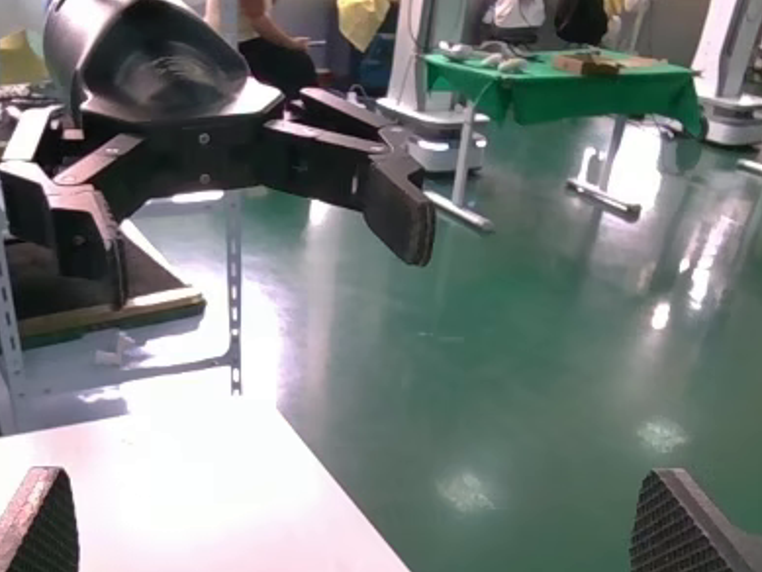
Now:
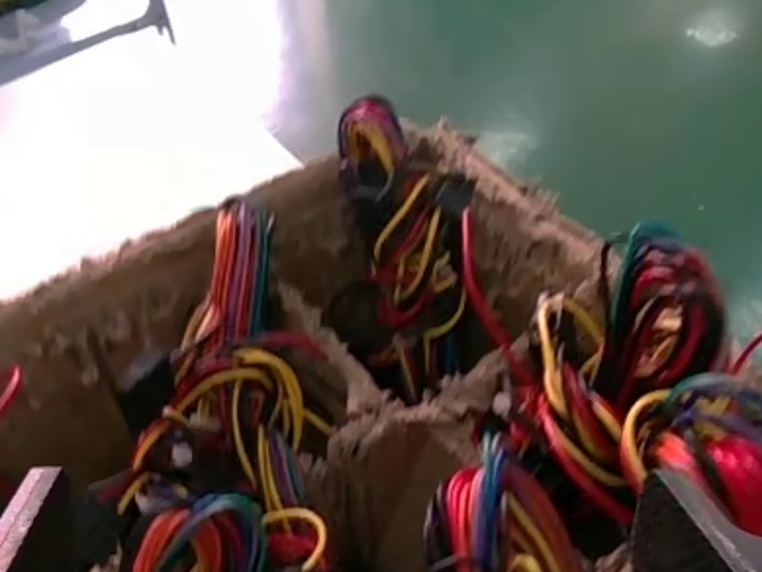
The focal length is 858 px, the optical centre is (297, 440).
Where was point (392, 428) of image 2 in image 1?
out of view
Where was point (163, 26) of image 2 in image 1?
[235, 368]
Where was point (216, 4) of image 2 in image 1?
[262, 345]
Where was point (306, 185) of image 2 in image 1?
out of view
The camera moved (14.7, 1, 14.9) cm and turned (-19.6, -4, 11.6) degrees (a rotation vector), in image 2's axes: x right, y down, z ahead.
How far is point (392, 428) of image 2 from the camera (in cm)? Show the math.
In image 1: out of view, so can't triangulate
Depth ≈ 26.7 cm
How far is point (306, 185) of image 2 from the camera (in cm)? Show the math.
In image 1: out of view, so can't triangulate
Depth ≈ 31.1 cm
